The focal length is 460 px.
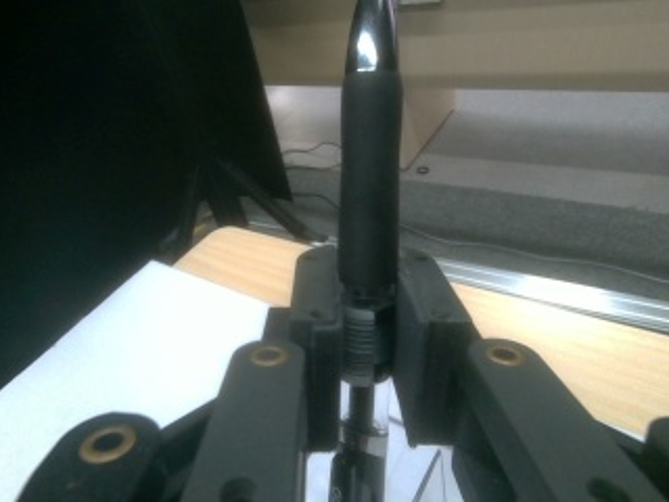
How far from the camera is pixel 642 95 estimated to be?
1.898 metres

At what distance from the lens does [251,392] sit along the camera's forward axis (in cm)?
6.1

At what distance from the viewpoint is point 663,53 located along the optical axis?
121.5 centimetres

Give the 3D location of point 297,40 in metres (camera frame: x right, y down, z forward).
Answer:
(-0.133, -0.759, 1.633)

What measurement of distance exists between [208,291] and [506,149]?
5.278 ft

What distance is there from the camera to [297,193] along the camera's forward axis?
1817 millimetres

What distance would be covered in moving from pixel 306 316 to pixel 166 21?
1.262m

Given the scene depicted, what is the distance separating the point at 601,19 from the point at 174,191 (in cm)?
124.7

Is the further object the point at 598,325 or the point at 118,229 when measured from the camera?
the point at 118,229

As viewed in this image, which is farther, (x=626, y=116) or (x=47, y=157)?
(x=626, y=116)

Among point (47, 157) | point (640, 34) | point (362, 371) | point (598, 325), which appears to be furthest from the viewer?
point (640, 34)

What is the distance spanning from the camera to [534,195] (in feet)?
4.971

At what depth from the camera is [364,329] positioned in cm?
9.1

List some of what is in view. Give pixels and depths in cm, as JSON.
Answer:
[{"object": "organiser", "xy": [427, 475], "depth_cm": 26.4}, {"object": "pen", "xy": [366, 189], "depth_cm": 9.0}]

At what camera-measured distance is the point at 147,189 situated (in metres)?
1.183

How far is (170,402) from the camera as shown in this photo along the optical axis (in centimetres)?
33.5

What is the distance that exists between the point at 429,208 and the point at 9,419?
138.9 cm

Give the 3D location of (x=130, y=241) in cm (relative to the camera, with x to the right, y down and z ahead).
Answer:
(-52.8, -2.4, 115.9)
